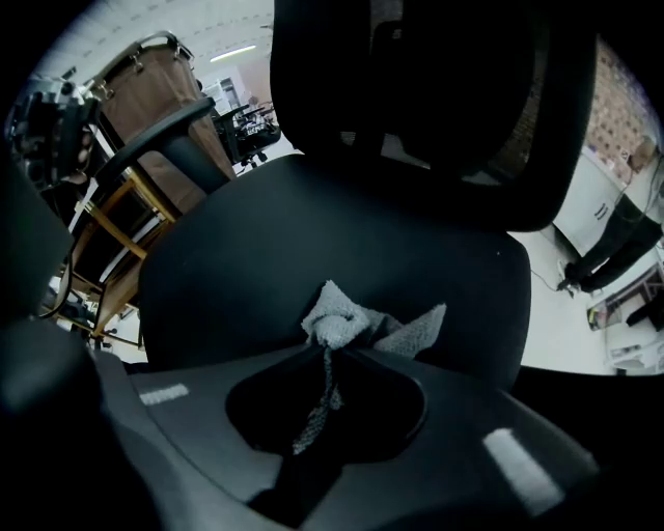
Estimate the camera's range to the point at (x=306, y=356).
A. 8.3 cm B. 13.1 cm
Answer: A
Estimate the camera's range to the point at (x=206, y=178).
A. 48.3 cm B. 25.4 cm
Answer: A
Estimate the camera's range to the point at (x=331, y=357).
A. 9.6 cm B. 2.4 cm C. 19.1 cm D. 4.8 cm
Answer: A
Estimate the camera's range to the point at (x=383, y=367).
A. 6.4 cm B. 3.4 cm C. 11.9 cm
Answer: A
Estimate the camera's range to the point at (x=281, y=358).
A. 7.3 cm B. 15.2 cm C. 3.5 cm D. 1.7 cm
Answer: A
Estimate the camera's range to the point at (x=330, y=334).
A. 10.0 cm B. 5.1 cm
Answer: A
